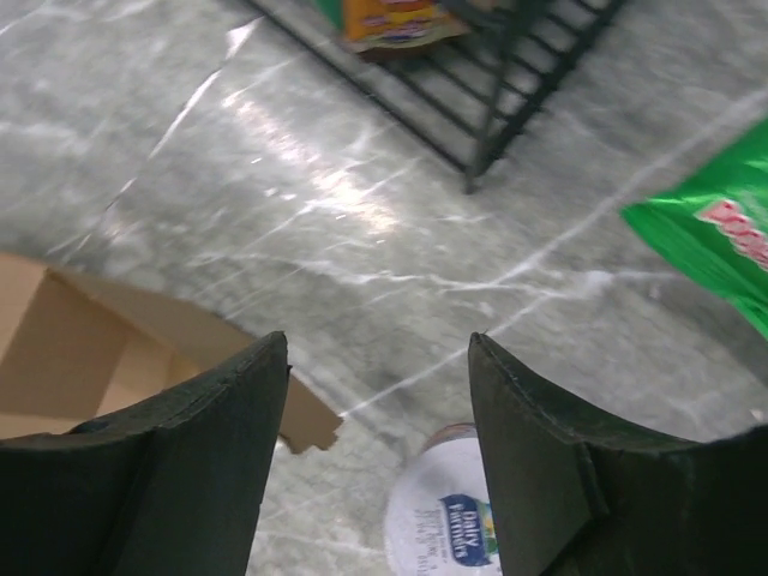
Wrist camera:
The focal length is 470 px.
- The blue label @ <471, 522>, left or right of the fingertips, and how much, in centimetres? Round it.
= 4 to the right
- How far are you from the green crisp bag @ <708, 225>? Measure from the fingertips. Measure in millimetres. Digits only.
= 119
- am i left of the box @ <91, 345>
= no
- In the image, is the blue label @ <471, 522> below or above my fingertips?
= below
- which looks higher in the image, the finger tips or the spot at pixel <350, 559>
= the finger tips
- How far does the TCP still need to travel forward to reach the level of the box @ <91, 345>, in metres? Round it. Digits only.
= 0.02
